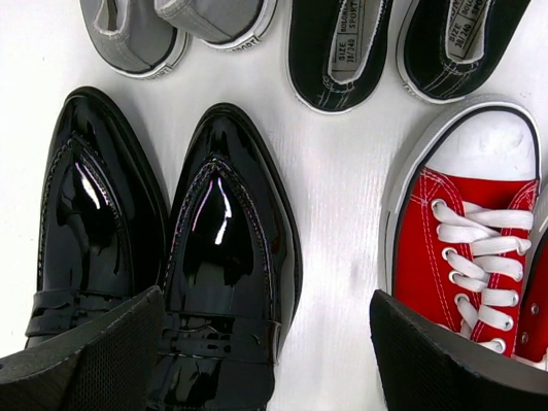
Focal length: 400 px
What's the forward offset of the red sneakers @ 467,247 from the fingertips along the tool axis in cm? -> 8.0 cm
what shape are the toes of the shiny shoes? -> they're rounded and taper a little toward the tip.
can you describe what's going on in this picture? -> several pairs of shoes are laid out on a white surface, including glossy black slip-ons, red sneakers with white laces, and some grey and dark shoes along the top edge. two dark gripper fingers poke in from the bottom.
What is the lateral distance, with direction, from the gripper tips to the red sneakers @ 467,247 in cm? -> 12.5 cm to the right
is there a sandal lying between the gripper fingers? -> no, there isn't
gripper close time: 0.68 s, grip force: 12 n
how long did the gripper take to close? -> the gripper took 0.68 s to close.
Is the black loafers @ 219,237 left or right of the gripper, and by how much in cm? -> 3.1 cm to the left
